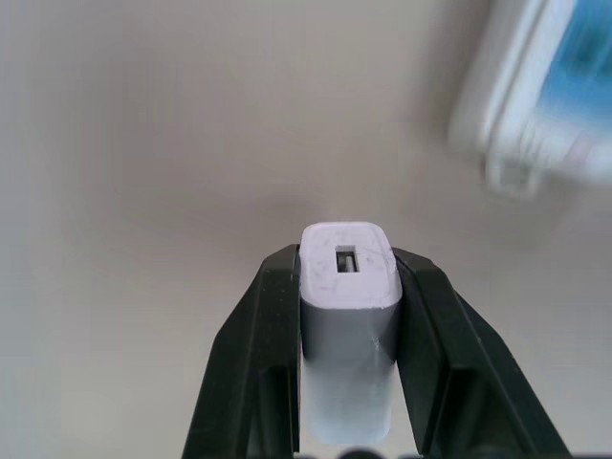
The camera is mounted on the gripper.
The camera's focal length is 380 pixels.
How far back from point column 426, row 329 is point column 321, row 417 along the optical axis in meters? Answer in a sentence.
Answer: With point column 426, row 329 set to zero depth, point column 321, row 417 sits at 0.026 metres.
Say the depth of the point at pixel column 347, row 286. [meters] Answer in a sentence.
Answer: Relative to the camera, the point at pixel column 347, row 286 sits at a depth of 0.079 metres.
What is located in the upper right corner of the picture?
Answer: It is a blurry, partly visible white object with a blue area.
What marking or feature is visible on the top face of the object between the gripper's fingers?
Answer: It has a small, dark rectangular opening near its centre.
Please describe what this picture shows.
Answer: A black two-fingered gripper holds a small white object with rounded corners above a plain pale surface, with a blurry white and blue object lying to one side.
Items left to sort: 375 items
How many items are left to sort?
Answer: 375 items
Find the real distance, not the image one, between point column 426, row 329 and point column 493, row 363. [meters] Answer in a sentence.
Answer: The segment joining point column 426, row 329 and point column 493, row 363 has a length of 0.012 metres.
